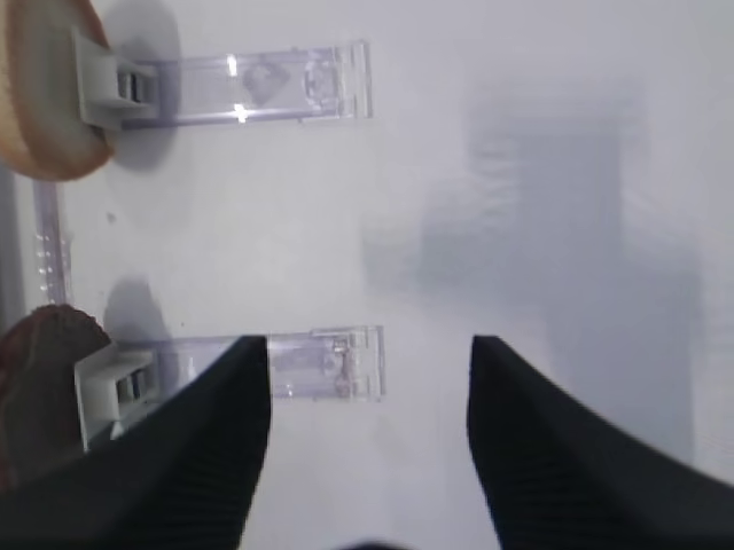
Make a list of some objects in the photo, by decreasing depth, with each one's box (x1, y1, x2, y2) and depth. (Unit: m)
clear plastic holder: [33, 181, 70, 304]; 0.300 m
clear plastic holder: [119, 327, 385, 401]; 0.296 m
clear plastic holder: [122, 41, 372, 129]; 0.282 m
white plastic clip: [75, 344, 161, 450]; 0.261 m
white plastic clip: [73, 29, 157, 131]; 0.246 m
dark brown patty: [0, 306, 110, 492]; 0.232 m
brown bread slice: [0, 0, 112, 181]; 0.213 m

